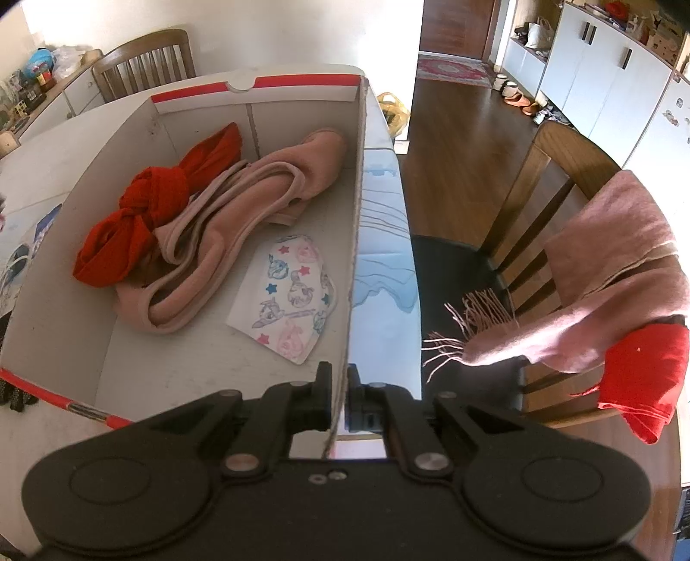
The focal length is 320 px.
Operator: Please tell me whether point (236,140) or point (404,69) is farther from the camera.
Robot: point (404,69)
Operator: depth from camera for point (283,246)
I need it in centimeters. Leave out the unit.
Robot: 26.1
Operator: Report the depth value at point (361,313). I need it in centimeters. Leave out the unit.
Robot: 24.3
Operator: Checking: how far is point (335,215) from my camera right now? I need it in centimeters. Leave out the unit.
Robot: 27.7
